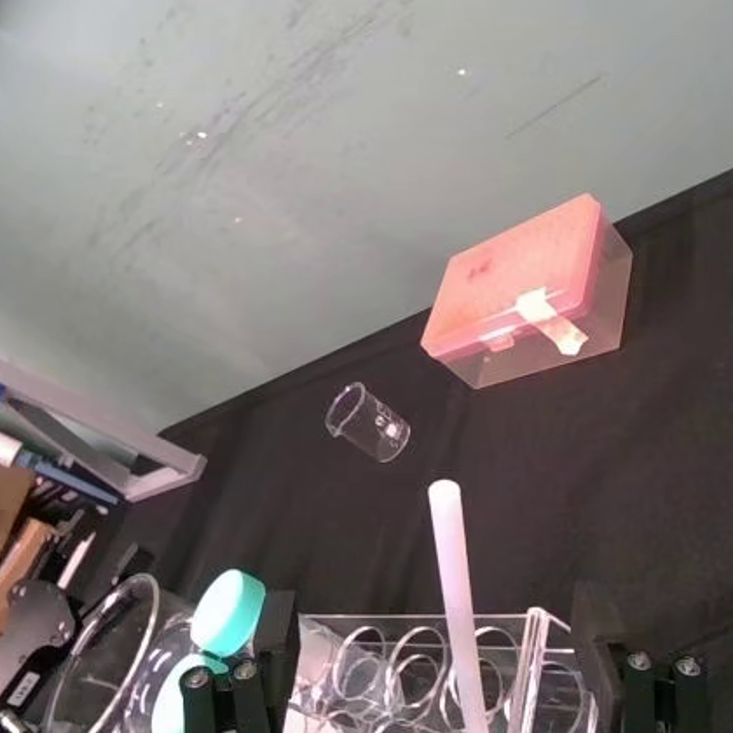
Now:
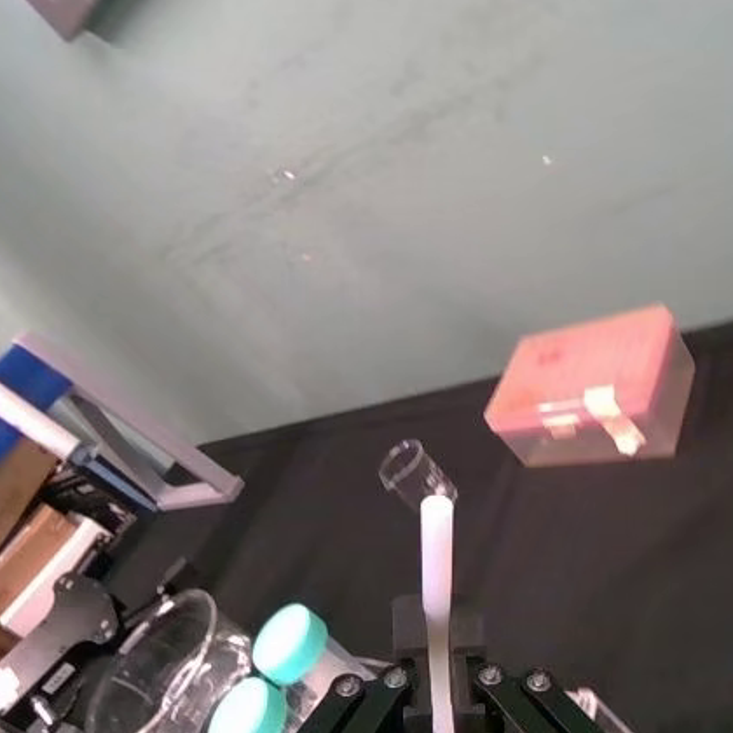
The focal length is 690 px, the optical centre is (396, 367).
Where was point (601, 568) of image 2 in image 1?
[558, 478]
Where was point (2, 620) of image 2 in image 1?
hidden
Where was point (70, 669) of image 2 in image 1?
[35, 677]
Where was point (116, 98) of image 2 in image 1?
[4, 82]
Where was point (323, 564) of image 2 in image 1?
[288, 526]
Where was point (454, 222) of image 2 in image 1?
[380, 156]
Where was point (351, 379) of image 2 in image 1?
[310, 339]
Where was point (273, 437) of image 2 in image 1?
[229, 408]
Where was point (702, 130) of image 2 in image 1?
[615, 11]
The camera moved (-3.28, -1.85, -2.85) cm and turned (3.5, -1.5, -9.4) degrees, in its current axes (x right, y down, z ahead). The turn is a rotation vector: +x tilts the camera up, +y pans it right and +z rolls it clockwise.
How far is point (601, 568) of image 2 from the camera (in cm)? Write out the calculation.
Same point in image 1: (558, 478)
Lens distortion: small
Without the rotation = (558, 478) rotated by (-3.5, 1.5, 9.4) degrees = (555, 549)
Disparity in x = 555 - 601 = -46 px
Pixels from centre = 555 - 396 = 159 px
Depth = (focal length · move right - pixels from centre · move ahead) / disparity = (690 · (-3.28) - 159 · (-2.85)) / (-46) = (-2263.2 - (-453.15)) / (-46) = -1810.05 / (-46) = 39.3 cm
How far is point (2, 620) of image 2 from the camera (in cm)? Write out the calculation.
Same point in image 1: hidden, so can't triangulate
Depth ≈ 165.6 cm
